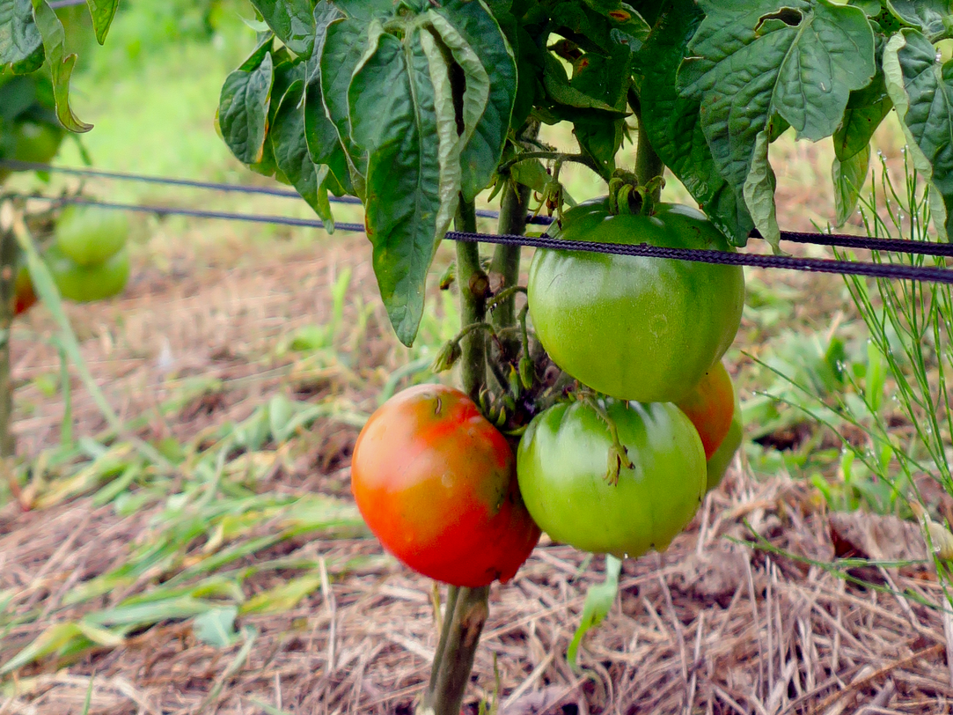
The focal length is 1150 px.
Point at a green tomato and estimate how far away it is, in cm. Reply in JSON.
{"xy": [634, 304], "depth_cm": 41.7}
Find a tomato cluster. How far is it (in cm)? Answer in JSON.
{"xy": [585, 432], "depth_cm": 45.5}
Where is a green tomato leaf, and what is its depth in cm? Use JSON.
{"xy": [399, 173], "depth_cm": 37.7}
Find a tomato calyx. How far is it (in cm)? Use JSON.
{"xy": [616, 444], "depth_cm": 44.1}
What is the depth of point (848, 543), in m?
0.698
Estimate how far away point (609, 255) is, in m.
0.420
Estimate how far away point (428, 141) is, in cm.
37.5
